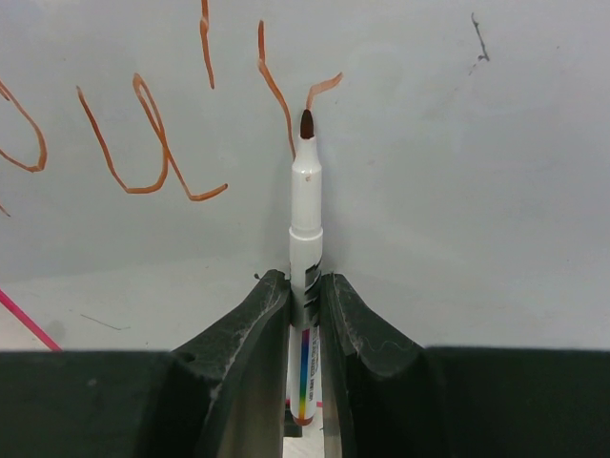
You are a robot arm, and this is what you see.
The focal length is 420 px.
(1) Distance of the spot at pixel x=375, y=143 from the lens? Answer in a sentence.
Solution: The distance from the camera to the spot at pixel x=375, y=143 comes out to 108 mm.
(2) Distance of the spot at pixel x=216, y=278 from the lens? Answer in a sentence.
Solution: The distance from the camera to the spot at pixel x=216, y=278 comes out to 164 mm.
(3) Distance of the spot at pixel x=187, y=215 from the lens? Answer in a sentence.
Solution: The distance from the camera to the spot at pixel x=187, y=215 comes out to 138 mm.
(4) Distance of the spot at pixel x=84, y=101 from the lens? Answer in a sentence.
Solution: The distance from the camera to the spot at pixel x=84, y=101 comes out to 109 mm.
(5) Distance of the spot at pixel x=455, y=167 from the lens? Answer in a sentence.
Solution: The distance from the camera to the spot at pixel x=455, y=167 comes out to 111 mm.
(6) Distance of the spot at pixel x=393, y=180 from the lens? Answer in a sentence.
Solution: The distance from the camera to the spot at pixel x=393, y=180 comes out to 117 mm.
